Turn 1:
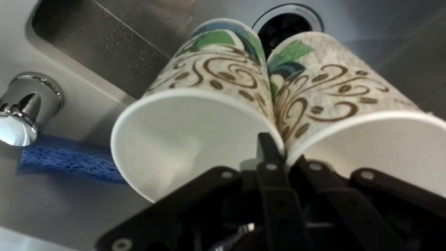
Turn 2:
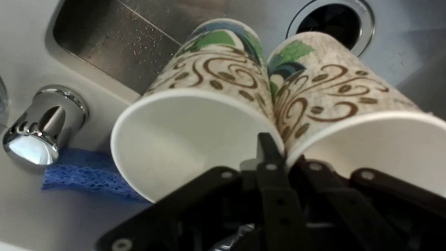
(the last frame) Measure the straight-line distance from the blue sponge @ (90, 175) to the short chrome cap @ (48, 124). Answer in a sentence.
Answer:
A string stretched from the blue sponge @ (90, 175) to the short chrome cap @ (48, 124) would measure 5.4cm.
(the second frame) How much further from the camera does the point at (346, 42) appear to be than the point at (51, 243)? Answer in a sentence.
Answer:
From the camera, the point at (346, 42) is more distant than the point at (51, 243) by 20.1cm.
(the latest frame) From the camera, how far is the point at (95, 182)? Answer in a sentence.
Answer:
As far as I can tell, the point at (95, 182) is 26.6cm from the camera.
